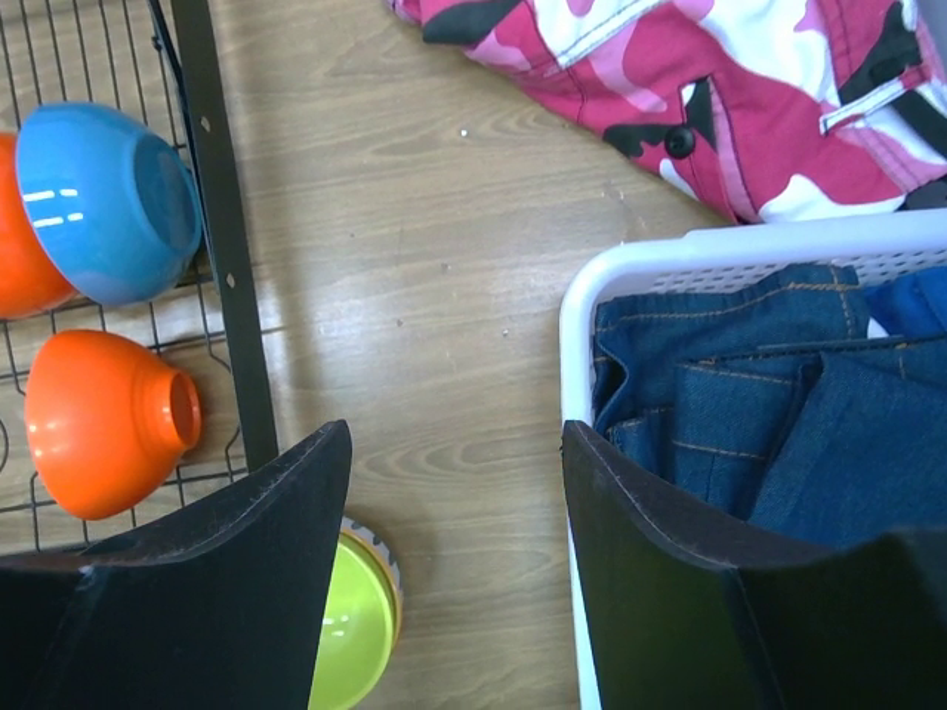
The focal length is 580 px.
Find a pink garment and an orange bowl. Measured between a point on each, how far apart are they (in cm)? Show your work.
Pink garment: at (777, 110), depth: about 31.3 cm
Orange bowl: at (113, 414), depth: about 30.6 cm
Gap in the image plane: about 39.3 cm
Depth gap = 31.3 - 30.6 = 0.7 cm
Distance = sqrt(gap in the image plane^2 + depth gap^2) = sqrt(39.3^2 + 0.7^2) = 39.3 cm
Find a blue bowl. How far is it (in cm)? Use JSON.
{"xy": [110, 195], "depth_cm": 29.8}
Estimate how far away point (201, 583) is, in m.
0.070
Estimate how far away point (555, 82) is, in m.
0.348
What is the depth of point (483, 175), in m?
0.385
